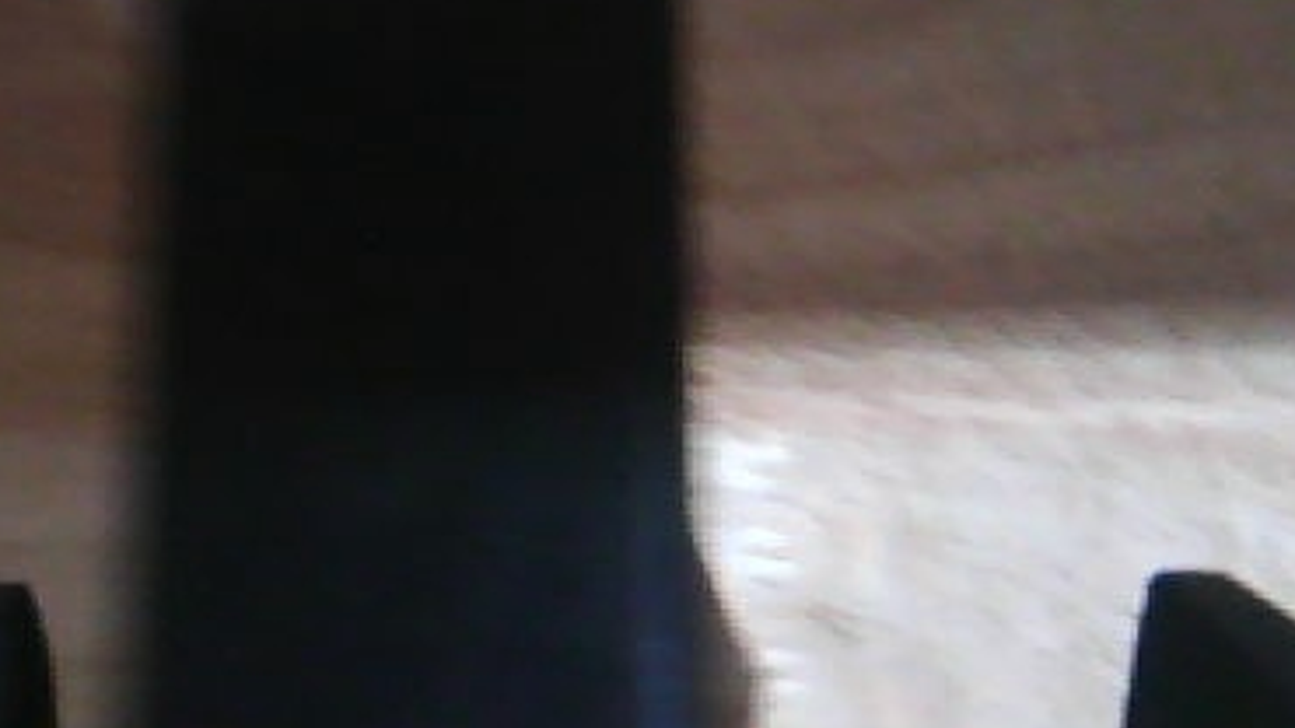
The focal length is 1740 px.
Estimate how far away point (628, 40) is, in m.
0.140
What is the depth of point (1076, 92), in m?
0.222
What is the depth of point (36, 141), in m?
0.217
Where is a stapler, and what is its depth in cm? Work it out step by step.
Location: (411, 554)
Edges: (141, 553), (698, 553)
Size in the image = 698 - 141 = 557 px
Physical size ≈ 3.8 cm
Distance from the camera = focal length · physical size / size in the image = 1740 · 3.8 / 557 = 11.9 cm
